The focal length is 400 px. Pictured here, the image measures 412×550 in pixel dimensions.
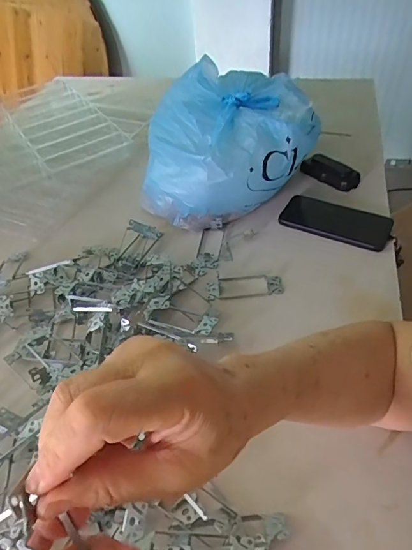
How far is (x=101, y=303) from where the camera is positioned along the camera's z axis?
53.9 centimetres

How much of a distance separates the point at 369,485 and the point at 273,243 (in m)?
0.359

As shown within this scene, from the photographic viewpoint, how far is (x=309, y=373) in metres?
0.308

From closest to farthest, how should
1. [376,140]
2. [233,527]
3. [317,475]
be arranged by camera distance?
[233,527], [317,475], [376,140]

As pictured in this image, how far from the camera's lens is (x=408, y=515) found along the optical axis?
36.9cm

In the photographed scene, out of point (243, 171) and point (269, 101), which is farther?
point (269, 101)

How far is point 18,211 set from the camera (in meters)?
0.717

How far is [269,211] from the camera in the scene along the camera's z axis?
67.4cm

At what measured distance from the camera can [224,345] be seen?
49.6cm

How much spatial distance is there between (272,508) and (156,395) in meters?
0.268

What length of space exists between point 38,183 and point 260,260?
444mm

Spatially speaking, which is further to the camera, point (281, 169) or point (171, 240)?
point (171, 240)

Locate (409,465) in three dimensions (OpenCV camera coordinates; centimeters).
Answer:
(19.9, 18.7, 39.6)

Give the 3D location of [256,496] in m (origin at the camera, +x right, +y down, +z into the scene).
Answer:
(0.048, 0.212, 0.387)

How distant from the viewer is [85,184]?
77.4cm

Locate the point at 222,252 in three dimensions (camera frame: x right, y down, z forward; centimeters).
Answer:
(2.5, -3.4, 63.0)

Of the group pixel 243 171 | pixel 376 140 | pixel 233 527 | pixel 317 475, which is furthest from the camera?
pixel 376 140

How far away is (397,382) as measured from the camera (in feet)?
1.195

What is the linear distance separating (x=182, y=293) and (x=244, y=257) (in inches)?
4.75

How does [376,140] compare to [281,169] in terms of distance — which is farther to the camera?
[376,140]

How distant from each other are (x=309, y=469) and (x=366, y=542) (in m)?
0.074

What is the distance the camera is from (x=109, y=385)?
0.184 m

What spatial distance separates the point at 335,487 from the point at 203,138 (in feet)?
1.628
